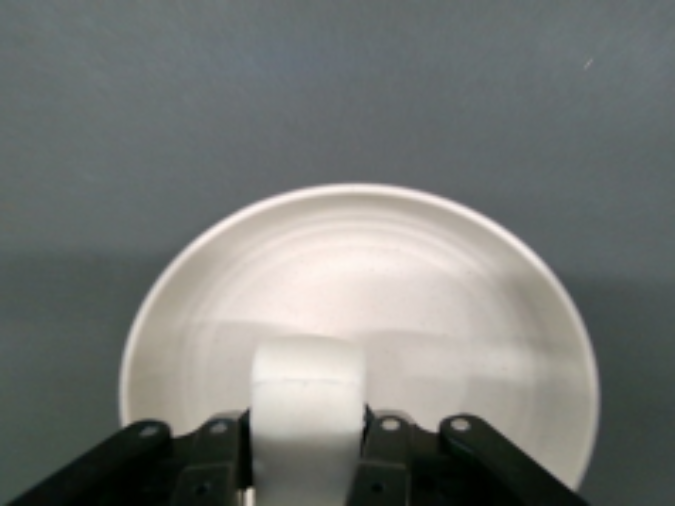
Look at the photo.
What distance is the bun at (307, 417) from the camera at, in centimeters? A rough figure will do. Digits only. 12
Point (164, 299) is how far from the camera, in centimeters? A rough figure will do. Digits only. 17
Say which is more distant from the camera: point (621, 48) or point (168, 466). point (621, 48)
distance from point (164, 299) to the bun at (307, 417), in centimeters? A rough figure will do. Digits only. 9
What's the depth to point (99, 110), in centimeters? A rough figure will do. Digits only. 18
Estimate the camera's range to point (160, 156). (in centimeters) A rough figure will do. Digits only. 18
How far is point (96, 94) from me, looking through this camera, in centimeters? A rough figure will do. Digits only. 17
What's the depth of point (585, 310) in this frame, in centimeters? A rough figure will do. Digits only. 19
